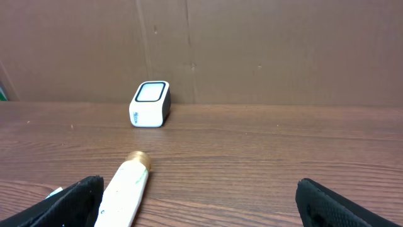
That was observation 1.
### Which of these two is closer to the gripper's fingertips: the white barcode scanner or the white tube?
the white tube

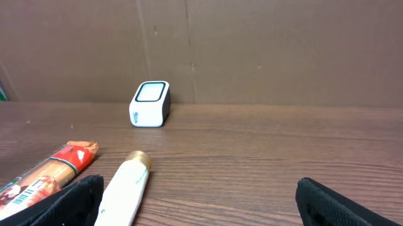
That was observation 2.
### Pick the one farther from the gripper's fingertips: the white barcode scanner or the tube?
the white barcode scanner

